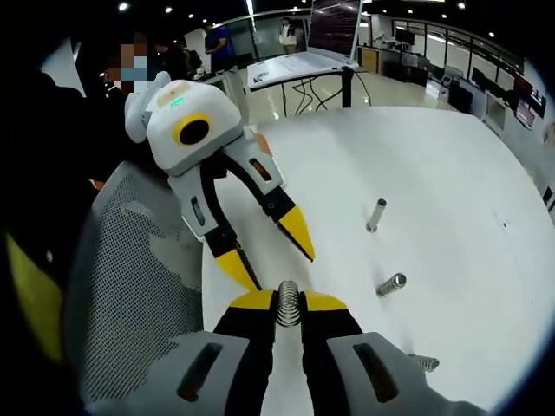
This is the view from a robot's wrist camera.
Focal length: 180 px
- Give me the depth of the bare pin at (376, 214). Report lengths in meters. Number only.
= 0.202
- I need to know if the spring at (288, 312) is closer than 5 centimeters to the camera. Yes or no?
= No.
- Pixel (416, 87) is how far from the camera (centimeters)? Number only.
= 271.4
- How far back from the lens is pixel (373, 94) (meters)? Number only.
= 2.383
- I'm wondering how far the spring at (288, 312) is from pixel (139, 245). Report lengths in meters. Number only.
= 0.212
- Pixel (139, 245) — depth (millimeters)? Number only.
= 182
